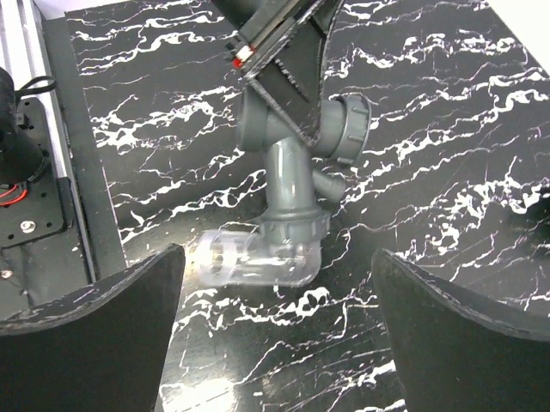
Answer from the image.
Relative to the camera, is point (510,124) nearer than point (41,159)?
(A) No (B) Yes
A
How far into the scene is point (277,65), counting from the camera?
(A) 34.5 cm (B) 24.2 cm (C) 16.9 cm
B
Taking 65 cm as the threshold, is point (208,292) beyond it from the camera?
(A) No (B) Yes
A
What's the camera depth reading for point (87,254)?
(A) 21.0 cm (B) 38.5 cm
B
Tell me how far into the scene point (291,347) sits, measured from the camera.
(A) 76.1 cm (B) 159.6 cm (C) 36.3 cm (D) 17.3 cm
C
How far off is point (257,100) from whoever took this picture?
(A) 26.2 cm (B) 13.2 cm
A
